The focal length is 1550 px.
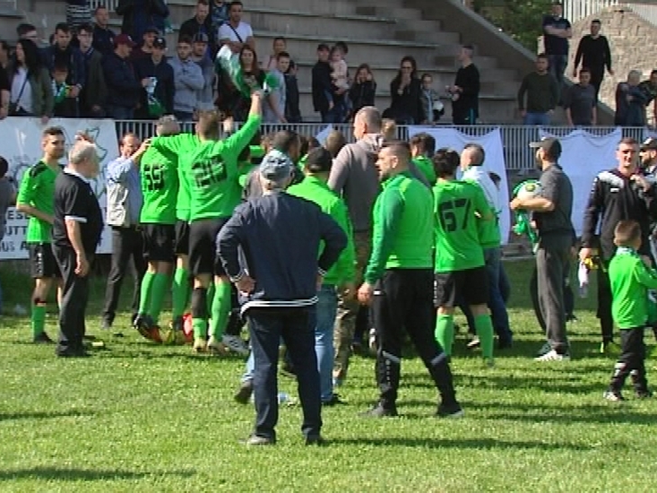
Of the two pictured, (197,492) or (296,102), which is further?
(296,102)

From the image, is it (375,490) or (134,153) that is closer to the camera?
(375,490)

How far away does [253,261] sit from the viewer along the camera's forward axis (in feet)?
32.2

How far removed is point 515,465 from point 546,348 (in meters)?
5.55

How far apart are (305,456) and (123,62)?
12.4 m

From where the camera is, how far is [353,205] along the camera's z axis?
1317 cm

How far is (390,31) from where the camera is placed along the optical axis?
31134mm

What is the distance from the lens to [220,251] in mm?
9700

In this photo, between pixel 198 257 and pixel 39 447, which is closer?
pixel 39 447

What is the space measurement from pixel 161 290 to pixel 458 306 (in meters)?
2.82

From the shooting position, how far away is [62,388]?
40.2 feet

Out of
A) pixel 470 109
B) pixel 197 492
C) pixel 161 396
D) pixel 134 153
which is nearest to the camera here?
pixel 197 492

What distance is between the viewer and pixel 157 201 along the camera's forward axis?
1473cm

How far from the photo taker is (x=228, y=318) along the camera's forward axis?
14053 mm

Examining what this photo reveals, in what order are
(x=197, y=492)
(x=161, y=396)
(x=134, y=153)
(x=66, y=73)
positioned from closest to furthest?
1. (x=197, y=492)
2. (x=161, y=396)
3. (x=134, y=153)
4. (x=66, y=73)

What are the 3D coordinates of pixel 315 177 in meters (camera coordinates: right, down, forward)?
(-0.10, -0.50, 11.24)

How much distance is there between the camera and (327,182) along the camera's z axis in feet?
38.2

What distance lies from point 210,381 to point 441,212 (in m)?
2.43

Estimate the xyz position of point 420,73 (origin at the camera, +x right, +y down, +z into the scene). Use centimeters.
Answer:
(173, -324, 2891)

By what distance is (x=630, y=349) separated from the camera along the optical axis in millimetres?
11822

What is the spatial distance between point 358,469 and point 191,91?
43.7 ft

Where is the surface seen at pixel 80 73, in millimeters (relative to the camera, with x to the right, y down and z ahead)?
(-3336, -2318, 20802)

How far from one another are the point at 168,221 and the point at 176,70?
24.4 ft
